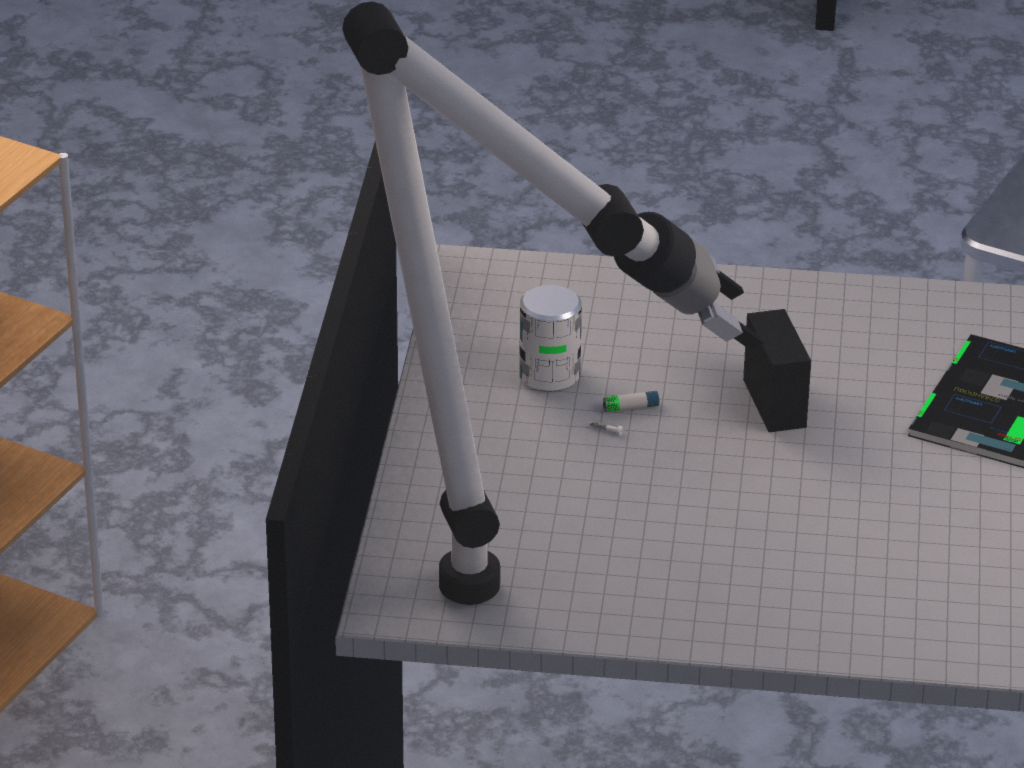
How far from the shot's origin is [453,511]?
148.07 inches

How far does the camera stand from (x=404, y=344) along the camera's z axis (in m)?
5.82

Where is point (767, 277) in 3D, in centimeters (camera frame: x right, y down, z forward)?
(32.2, -13.4, 435.4)

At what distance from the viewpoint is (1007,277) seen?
599.9 cm

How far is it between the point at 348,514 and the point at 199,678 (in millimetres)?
1011

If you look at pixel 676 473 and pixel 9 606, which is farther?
pixel 9 606

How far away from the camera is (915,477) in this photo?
4014 millimetres

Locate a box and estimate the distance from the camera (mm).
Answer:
(778, 371), 4034 mm

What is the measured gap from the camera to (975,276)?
5280mm

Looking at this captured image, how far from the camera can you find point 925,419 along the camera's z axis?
160.92 inches

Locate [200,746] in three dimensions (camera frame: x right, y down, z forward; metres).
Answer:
(-0.449, 0.522, 4.985)

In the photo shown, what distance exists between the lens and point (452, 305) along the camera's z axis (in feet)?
14.10

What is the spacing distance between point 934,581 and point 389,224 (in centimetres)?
90.2

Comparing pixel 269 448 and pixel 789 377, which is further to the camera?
pixel 269 448

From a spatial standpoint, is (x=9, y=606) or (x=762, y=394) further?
(x=9, y=606)

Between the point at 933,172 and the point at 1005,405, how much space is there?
221.3 centimetres

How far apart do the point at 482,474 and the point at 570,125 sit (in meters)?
2.47

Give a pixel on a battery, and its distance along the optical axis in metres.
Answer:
(631,401), 4.108 metres

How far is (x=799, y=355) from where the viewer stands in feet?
13.26
